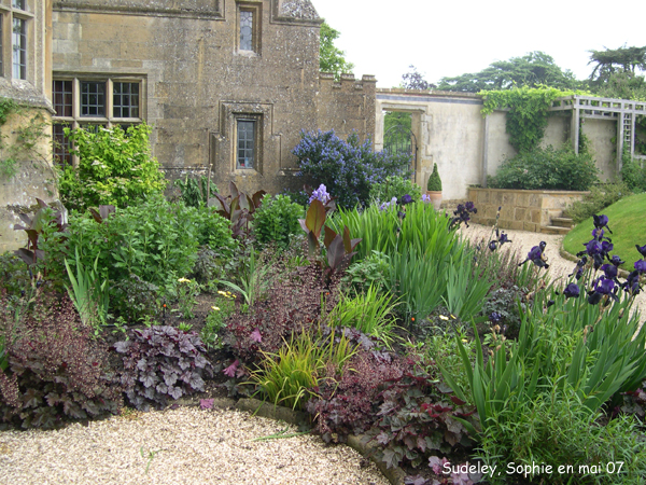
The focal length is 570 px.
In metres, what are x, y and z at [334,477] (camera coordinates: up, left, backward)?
(-1.09, -0.05, -2.65)

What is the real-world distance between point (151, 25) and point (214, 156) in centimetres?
241

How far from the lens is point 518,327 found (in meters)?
4.17

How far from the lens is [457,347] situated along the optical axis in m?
3.18

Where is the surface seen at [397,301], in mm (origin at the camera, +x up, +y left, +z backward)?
(-427, -545, -4184)

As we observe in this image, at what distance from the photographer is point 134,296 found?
12.6 ft

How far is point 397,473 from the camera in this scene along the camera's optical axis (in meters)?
2.54

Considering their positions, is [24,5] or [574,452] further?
[24,5]

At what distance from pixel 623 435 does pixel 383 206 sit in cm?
372

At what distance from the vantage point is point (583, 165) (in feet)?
43.9

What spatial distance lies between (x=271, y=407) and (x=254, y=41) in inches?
330

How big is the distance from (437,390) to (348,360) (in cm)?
65

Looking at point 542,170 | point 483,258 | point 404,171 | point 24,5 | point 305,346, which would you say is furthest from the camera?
point 542,170

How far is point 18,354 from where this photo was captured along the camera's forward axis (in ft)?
10.0

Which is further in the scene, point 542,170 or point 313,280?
point 542,170

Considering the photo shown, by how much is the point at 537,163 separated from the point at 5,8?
452 inches

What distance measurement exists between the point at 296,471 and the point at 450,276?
6.10 feet

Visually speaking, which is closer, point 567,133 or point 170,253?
point 170,253

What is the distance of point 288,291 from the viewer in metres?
3.78

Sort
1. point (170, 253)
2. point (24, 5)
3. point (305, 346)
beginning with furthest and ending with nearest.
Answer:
point (24, 5) > point (170, 253) > point (305, 346)

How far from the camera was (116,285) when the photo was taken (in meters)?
3.91

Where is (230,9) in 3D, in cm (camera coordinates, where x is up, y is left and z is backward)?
(405, 160, -998)

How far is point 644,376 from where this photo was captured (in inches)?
108
